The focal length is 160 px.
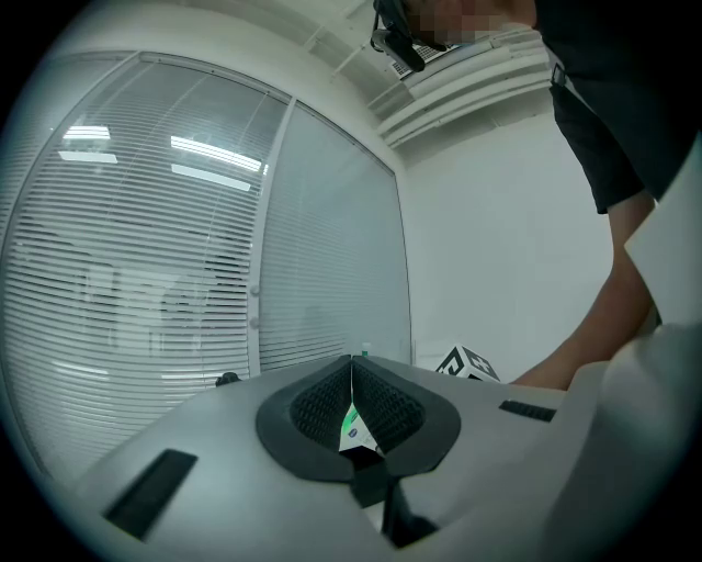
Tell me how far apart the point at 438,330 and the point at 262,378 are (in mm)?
1408

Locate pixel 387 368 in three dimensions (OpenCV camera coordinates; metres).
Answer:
(0.021, 0.051, 0.087)

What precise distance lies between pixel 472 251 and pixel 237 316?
1.503 meters

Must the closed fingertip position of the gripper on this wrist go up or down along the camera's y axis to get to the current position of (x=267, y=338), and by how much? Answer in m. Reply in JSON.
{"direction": "down", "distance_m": 0.158}

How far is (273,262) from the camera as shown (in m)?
0.590

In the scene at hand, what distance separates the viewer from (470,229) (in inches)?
44.70

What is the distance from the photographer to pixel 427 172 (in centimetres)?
141.6

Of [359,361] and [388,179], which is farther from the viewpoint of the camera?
[388,179]

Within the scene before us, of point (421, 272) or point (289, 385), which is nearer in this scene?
point (289, 385)

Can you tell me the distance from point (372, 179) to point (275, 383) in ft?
4.515

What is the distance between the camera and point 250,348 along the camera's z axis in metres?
0.481

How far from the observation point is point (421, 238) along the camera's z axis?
1397 millimetres

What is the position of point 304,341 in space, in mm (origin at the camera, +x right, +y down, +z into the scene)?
(-189, 253, 632)

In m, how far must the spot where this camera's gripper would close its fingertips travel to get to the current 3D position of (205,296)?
0.557

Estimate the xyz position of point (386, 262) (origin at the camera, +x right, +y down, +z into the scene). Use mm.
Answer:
(245, -114, 1120)

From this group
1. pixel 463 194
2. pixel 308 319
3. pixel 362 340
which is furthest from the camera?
pixel 463 194

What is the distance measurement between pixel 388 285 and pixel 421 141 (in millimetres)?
1749

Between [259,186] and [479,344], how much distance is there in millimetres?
1643

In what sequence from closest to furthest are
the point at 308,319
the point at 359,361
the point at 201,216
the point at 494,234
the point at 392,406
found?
the point at 392,406, the point at 359,361, the point at 201,216, the point at 308,319, the point at 494,234

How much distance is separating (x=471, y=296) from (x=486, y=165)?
1.178 m

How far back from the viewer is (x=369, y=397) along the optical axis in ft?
0.275

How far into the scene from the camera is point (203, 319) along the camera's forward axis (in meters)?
0.406

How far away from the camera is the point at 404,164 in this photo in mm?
1597

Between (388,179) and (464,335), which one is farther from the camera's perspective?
(388,179)

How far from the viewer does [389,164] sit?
1379mm

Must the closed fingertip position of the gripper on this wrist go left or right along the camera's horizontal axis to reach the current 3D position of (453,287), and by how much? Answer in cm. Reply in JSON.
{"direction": "right", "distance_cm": 80.0}

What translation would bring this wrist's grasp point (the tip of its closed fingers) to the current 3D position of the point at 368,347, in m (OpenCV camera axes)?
(0.067, 0.250, 0.593)
